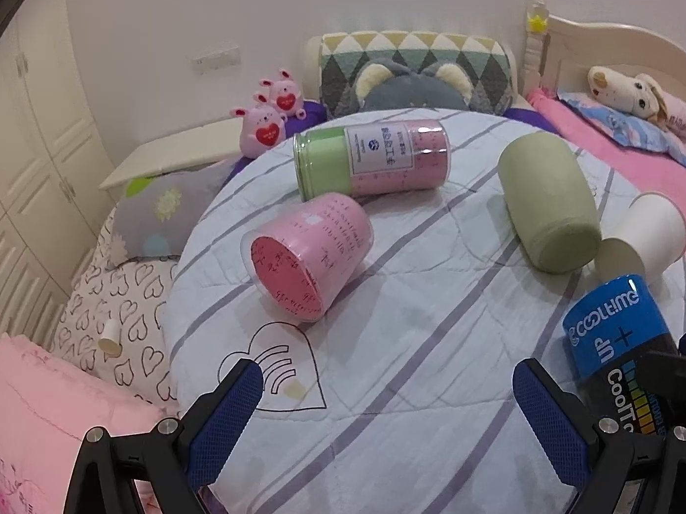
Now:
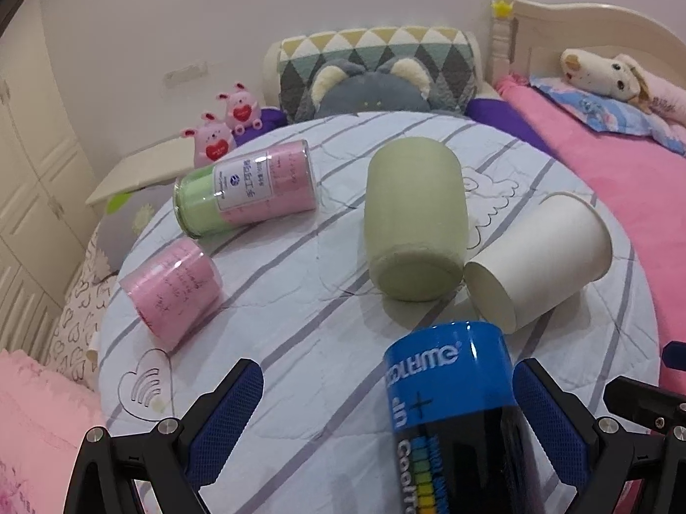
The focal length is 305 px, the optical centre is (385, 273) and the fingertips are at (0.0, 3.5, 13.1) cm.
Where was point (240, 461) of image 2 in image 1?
[433, 437]
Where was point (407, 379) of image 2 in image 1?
[607, 320]
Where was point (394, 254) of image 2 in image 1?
[566, 225]
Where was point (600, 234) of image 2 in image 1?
[684, 226]
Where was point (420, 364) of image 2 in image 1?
[616, 306]
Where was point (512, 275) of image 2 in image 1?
[643, 250]
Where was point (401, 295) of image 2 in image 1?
[549, 267]
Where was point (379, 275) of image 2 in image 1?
[546, 245]
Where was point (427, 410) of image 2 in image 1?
[630, 339]
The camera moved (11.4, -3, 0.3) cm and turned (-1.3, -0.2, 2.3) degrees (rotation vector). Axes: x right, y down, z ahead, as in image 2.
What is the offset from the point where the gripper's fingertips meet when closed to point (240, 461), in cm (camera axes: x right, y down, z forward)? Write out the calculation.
In image 1: (433, 437)
Lens distortion: too large to triangulate
Depth by eye ≈ 14.0 cm
Right of the camera ≈ -8.6 cm
Down from the camera ≈ 11.1 cm
Offset = (right, down, depth) - fingertips = (-8.6, 11.1, 14.0) - (0.0, 3.5, 13.1) = (-8.6, 7.6, 0.9) cm
Would closing now pinch that exact spot? no
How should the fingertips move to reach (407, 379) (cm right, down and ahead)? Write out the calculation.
In image 1: (607, 320)
Lens distortion: too large to triangulate
Depth by eye ≈ 12.3 cm
Right of the camera ≈ 0.9 cm
Down from the camera ≈ 4.5 cm
Offset = (right, down, depth) - fingertips = (0.9, 4.5, 12.3) - (0.0, 3.5, 13.1) = (0.9, 1.0, -0.8) cm
Would closing now pinch that exact spot? yes
